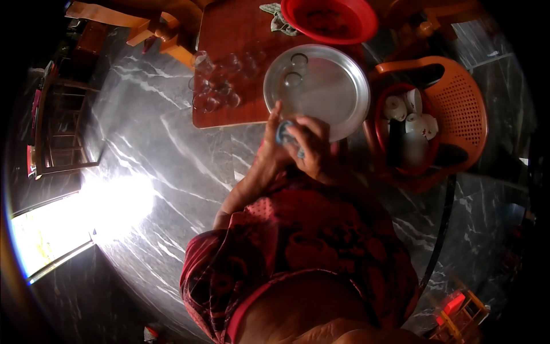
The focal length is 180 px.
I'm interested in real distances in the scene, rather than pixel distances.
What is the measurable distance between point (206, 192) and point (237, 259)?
0.918m

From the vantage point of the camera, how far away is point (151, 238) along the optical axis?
1182 mm

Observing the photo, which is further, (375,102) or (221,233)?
(375,102)

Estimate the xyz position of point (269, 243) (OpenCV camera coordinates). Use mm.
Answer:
(-8, 101, 238)

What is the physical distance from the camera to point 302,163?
0.331 m

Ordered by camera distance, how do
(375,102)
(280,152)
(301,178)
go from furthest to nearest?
1. (375,102)
2. (301,178)
3. (280,152)

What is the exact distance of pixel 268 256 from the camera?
0.702 ft

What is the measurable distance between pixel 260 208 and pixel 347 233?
0.161 meters

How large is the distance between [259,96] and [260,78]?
0.061 meters

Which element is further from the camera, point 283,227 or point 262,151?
point 262,151

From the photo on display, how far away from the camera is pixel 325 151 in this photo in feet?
1.026

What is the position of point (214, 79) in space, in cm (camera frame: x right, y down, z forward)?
(-19.6, -30.5, 49.5)

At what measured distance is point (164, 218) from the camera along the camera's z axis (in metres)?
1.136

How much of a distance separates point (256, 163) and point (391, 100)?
527 millimetres

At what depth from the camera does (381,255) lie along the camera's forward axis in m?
0.219

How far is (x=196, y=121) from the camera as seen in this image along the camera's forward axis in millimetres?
518

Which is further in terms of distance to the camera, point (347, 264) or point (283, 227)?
point (283, 227)

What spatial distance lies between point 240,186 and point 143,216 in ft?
4.441

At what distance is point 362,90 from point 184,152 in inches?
41.30

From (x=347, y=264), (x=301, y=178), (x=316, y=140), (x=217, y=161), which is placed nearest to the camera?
(x=347, y=264)

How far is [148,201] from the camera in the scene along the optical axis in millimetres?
1136

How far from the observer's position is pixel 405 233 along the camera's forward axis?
1001 mm

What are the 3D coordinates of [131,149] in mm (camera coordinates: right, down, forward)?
(-1233, -198, 1140)
